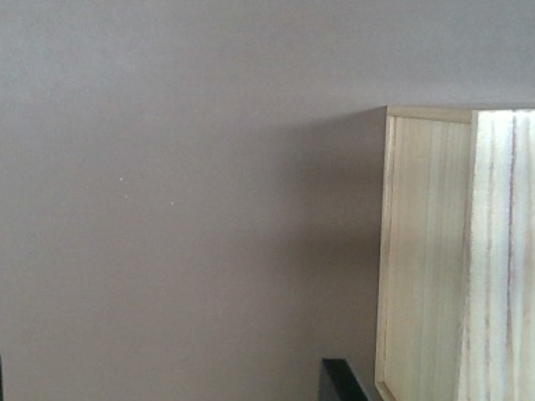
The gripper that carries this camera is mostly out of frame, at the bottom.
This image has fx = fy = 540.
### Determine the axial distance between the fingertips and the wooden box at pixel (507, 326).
10.6 in.

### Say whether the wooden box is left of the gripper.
No.

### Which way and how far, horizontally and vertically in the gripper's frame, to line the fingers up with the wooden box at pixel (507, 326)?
10.5 in to the right, 3.0 in down.

